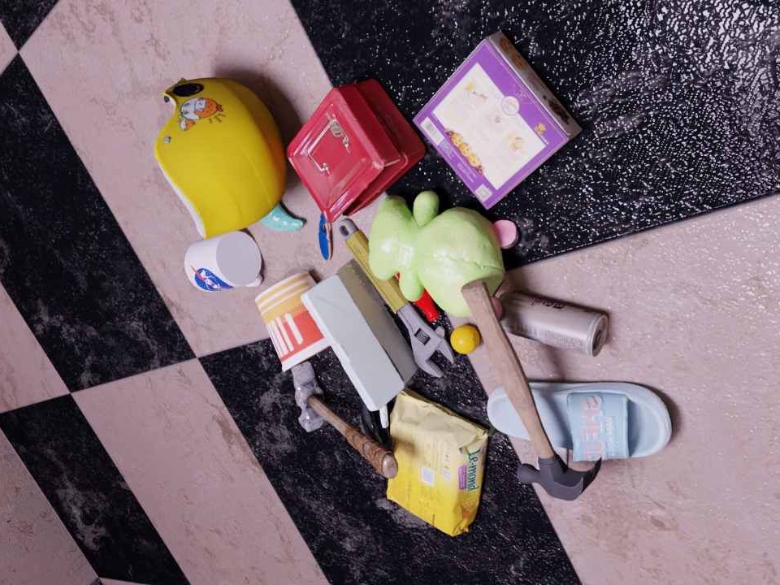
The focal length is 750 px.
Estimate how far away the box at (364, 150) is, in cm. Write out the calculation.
Endpoints: (303, 183), (399, 111)
Physical span ≈ 15.8 cm
Apparent span = √((399 - 303)² + (183 - 111)²) = 120 px
Depth = focal length × physical span / apparent span = 750 × 15.8 / 120 = 98.8 cm
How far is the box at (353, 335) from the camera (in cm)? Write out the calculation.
Endpoints: (325, 278), (396, 395)
Physical span ≈ 19.8 cm
Apparent span = √((396 - 325)² + (395 - 278)²) = 137 px
Depth = focal length × physical span / apparent span = 750 × 19.8 / 137 = 108.4 cm
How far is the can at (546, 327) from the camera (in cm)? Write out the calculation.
Endpoints: (500, 303), (608, 331)
Physical span ≈ 13.9 cm
Apparent span = √((608 - 500)² + (331 - 303)²) = 112 px
Depth = focal length × physical span / apparent span = 750 × 13.9 / 112 = 93.1 cm
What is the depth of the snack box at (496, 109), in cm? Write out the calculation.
Endpoints: (454, 72), (535, 170)
Physical span ≈ 14.6 cm
Apparent span = √((535 - 454)² + (170 - 72)²) = 127 px
Depth = focal length × physical span / apparent span = 750 × 14.6 / 127 = 86.2 cm
